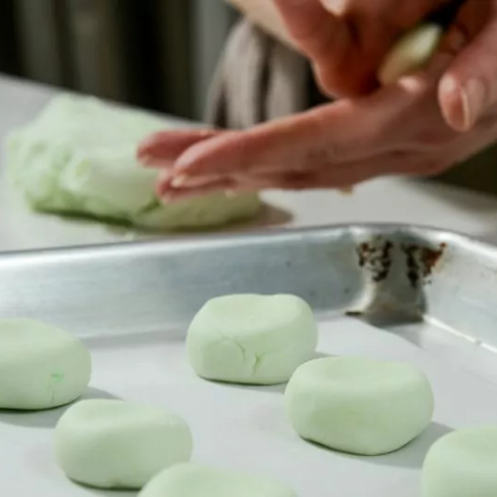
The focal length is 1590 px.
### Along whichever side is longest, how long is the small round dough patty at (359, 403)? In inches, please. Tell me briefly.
Roughly 2.0 inches.

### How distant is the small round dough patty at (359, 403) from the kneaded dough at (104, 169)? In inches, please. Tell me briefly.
Estimated: 9.6 inches.

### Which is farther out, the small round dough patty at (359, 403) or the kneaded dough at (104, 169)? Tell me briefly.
Looks like the kneaded dough.

